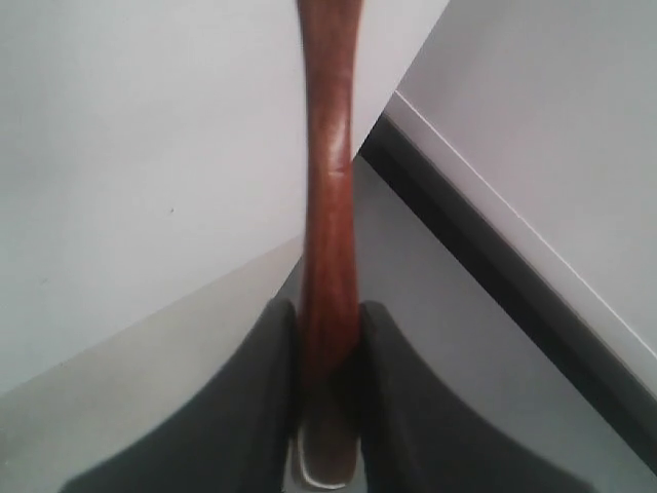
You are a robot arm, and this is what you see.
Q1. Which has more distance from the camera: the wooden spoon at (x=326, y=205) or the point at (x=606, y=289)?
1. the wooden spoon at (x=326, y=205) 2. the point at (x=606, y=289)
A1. 2.

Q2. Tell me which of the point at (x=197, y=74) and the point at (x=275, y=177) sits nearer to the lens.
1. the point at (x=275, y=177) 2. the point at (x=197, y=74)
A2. 2.

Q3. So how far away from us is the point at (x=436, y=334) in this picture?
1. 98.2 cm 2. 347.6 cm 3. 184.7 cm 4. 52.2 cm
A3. 1.

